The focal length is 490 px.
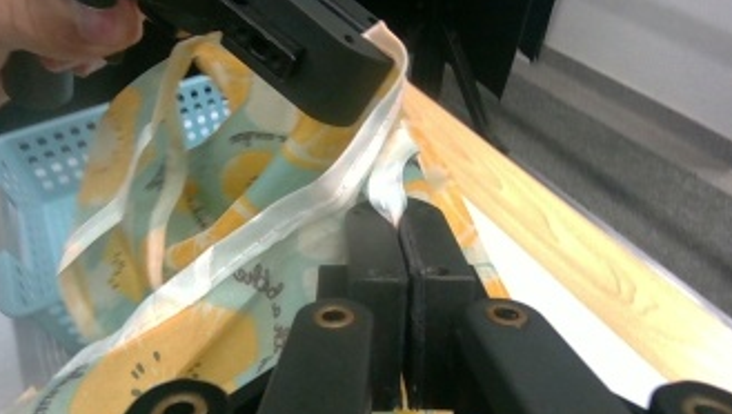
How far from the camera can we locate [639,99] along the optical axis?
5.266 ft

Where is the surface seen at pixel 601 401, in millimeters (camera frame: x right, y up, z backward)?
(26, -22, -55)

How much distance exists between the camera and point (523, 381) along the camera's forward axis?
0.058 m

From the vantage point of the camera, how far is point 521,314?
0.238ft

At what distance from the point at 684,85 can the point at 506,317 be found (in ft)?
5.717

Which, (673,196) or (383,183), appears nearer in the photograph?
(383,183)

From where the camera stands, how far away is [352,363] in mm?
61

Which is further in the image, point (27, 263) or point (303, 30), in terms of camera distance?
point (27, 263)

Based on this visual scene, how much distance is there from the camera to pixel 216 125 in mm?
529

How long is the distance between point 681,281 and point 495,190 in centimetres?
95.6

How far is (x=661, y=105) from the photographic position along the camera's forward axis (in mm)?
1561

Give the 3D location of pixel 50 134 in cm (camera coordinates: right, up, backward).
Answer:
(-29.6, 6.8, -44.0)

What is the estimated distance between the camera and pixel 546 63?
1.848 metres

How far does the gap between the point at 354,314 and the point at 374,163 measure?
0.062 metres

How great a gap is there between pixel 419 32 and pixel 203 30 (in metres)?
1.510

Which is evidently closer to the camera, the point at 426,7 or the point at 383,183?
the point at 383,183

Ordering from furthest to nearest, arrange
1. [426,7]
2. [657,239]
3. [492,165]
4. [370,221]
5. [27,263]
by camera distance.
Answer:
[426,7] → [657,239] → [492,165] → [27,263] → [370,221]

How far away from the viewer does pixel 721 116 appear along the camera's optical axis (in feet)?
4.748

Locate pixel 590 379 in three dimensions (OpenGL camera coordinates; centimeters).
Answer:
(2.7, -2.1, -5.9)

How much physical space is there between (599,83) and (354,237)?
6.062ft

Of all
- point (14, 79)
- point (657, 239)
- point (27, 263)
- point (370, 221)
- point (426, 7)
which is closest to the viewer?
point (370, 221)

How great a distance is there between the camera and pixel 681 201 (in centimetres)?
138.9

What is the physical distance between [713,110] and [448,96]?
787 millimetres
